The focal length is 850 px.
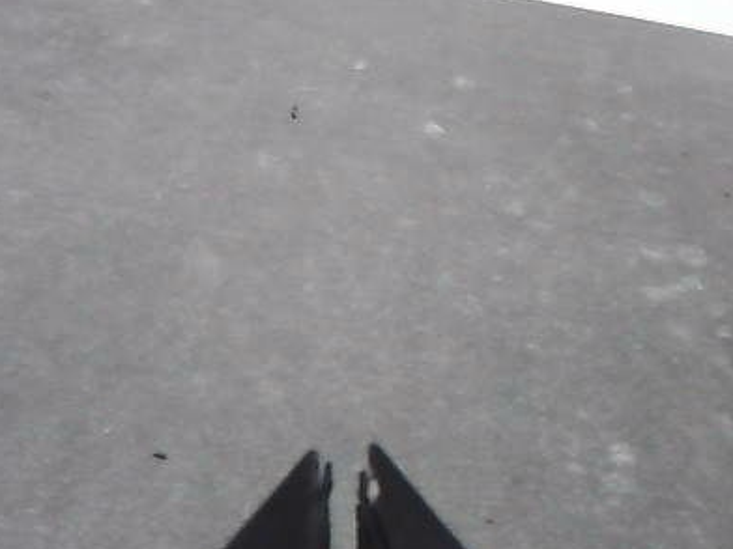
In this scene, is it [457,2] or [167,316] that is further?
[457,2]

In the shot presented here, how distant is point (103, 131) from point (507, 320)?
8.52 inches

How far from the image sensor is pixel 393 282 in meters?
0.35

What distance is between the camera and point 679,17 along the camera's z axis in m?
0.72

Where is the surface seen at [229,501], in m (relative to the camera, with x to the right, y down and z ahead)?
(-0.040, 0.067, 0.248)

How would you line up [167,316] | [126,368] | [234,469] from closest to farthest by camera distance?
[234,469]
[126,368]
[167,316]

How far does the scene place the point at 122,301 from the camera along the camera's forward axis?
1.028 ft

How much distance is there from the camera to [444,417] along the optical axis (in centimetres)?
29.3

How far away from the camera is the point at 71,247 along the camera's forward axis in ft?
1.10

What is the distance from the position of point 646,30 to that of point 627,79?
0.13m

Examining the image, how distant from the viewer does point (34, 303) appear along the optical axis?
304 millimetres

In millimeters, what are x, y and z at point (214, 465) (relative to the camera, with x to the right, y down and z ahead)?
(-46, 58, 258)

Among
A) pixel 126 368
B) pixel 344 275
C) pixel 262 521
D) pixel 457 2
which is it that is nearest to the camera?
pixel 262 521

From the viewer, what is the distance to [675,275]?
1.299 ft

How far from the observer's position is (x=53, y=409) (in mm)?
265

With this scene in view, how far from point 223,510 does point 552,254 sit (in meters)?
0.21

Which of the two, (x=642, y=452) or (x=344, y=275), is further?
(x=344, y=275)

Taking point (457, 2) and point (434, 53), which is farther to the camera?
point (457, 2)

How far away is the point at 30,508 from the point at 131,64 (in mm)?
313

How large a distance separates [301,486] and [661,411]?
0.776ft

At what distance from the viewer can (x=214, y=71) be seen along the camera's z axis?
0.49 meters

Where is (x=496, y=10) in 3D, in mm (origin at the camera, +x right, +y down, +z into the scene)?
(103, -210, 677)

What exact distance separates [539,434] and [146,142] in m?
0.24
